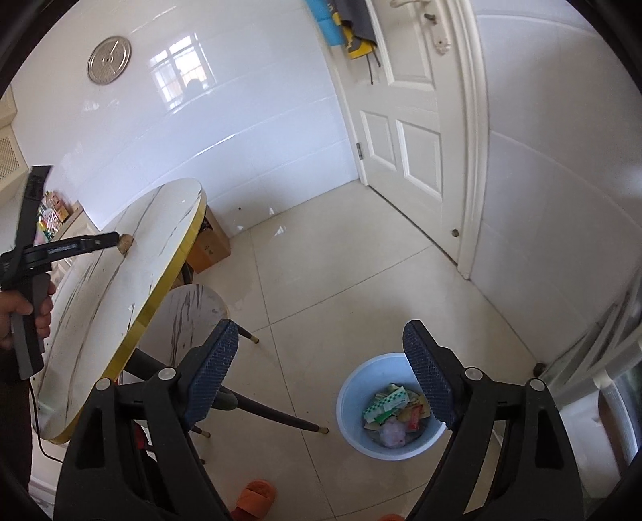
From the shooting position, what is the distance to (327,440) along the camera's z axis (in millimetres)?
587

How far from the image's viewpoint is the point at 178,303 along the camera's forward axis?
1.604ft

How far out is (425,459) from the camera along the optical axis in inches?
18.31

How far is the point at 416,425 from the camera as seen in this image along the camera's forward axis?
50.6 centimetres

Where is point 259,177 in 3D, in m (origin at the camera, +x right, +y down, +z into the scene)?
(-0.336, -0.446, 1.307)

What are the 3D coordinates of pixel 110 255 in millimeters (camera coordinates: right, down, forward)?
(-313, -3, 275)

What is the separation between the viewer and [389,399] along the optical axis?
1.842 ft

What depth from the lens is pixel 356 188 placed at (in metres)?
1.446

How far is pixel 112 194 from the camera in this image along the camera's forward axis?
1.005 meters

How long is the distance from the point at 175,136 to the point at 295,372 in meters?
1.217

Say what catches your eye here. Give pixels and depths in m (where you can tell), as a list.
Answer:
- orange slipper (256, 495)
- cardboard box (208, 247): 1.235 m
- ball (125, 244): 0.250 m
- white door (404, 141): 0.827 m
- table (160, 225): 0.268 m
- light blue bin (345, 404): 0.465 m

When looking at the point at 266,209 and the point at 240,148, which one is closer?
the point at 240,148

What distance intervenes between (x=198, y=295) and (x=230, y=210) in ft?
3.201

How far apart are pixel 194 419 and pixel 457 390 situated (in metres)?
0.087

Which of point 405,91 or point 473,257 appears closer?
point 405,91

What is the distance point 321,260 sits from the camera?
1.114 m

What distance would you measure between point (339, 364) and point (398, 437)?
319 millimetres

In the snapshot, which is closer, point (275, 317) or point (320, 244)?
point (275, 317)
